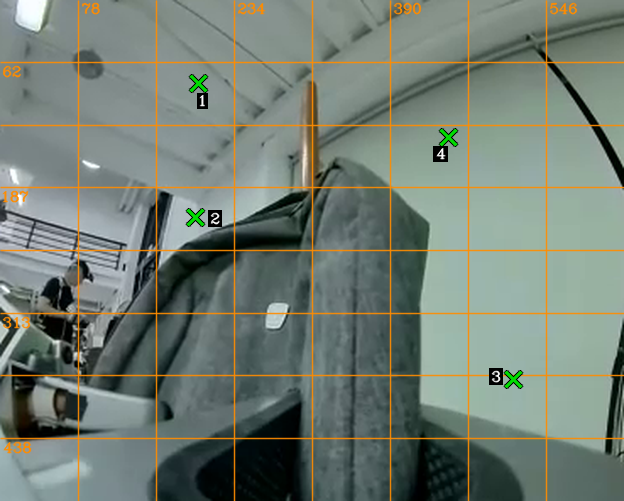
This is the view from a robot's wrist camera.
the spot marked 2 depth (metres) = 2.58
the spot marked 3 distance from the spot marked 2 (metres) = 2.82
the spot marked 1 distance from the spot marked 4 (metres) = 1.70
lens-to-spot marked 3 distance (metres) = 0.65
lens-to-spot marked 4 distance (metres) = 1.09
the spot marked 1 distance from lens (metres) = 1.64
